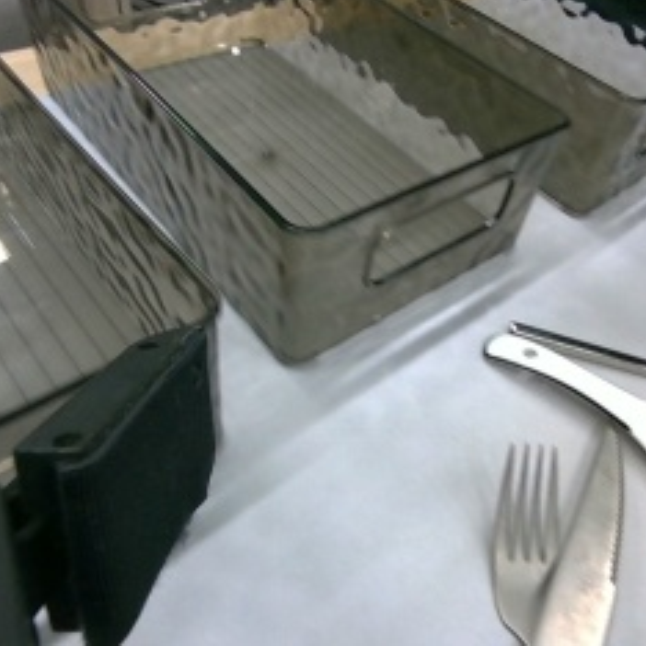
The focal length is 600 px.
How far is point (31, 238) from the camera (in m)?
0.27
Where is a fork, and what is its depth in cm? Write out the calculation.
Pixel: (528, 501)
Opposite edges: (495, 543), (556, 543)
Span in the image = 556 - 495 = 61 px
Real span: about 2.3 cm
Distance from the camera = focal length * real span / span in the image = 600 * 2.3 / 61 = 22.6 cm
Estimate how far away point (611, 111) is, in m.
0.30
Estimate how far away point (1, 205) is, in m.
0.28
